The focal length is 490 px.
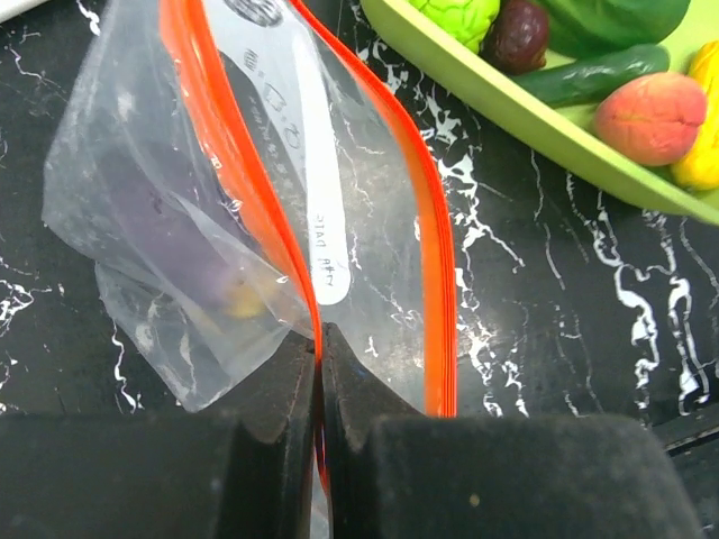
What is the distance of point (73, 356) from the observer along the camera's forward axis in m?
0.311

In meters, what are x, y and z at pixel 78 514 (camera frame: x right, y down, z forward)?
(-0.017, 0.015, 0.028)

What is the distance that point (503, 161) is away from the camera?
1.254 feet

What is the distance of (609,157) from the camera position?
311 millimetres

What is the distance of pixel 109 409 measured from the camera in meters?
0.315

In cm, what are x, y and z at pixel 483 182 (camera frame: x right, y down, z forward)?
(9.4, -6.6, 37.8)

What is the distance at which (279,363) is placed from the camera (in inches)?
4.13

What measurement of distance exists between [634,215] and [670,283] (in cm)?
6.4

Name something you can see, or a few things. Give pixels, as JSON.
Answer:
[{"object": "zipper", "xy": [229, 147]}]

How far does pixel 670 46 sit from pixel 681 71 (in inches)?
0.87

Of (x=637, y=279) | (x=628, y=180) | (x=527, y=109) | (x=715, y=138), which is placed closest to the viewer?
(x=527, y=109)

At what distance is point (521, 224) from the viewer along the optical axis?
1.260 feet

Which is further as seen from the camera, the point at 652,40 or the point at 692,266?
the point at 692,266

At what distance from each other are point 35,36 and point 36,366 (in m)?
0.222

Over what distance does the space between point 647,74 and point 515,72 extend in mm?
101

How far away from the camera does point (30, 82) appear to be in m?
0.309

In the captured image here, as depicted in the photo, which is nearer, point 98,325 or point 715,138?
point 98,325

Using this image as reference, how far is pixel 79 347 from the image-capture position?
312 mm
